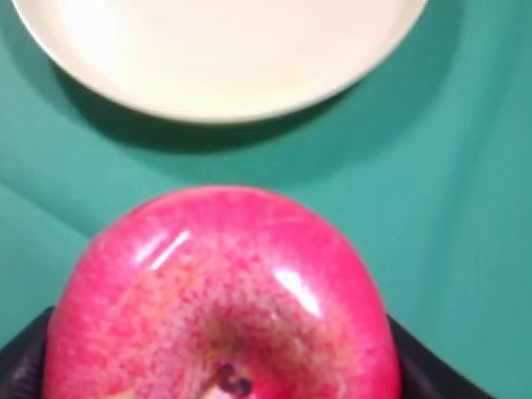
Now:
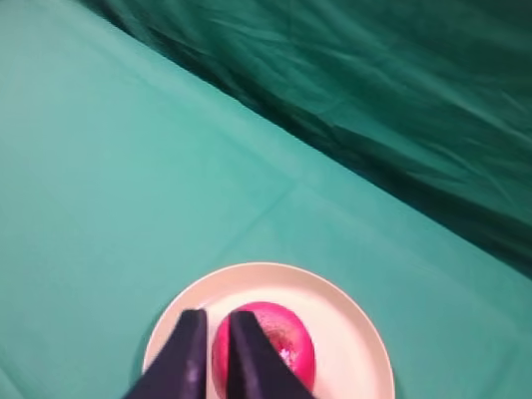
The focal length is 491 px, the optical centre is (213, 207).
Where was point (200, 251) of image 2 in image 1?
out of view
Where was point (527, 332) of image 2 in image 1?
out of view
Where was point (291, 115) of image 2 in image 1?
out of view
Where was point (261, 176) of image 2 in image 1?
out of view
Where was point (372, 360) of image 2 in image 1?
out of view
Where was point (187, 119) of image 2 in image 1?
out of view
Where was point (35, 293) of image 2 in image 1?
out of view
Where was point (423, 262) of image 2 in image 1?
out of view
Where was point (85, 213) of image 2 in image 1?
out of view
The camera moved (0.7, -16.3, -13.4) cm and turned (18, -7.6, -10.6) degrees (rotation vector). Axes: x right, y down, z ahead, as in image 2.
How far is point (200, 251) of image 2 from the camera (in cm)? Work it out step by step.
Match in image 1: out of view, so can't triangulate
Estimated depth ≈ 46.2 cm
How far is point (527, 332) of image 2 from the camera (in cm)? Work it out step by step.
Match in image 1: out of view, so can't triangulate
Estimated depth ≈ 39.8 cm
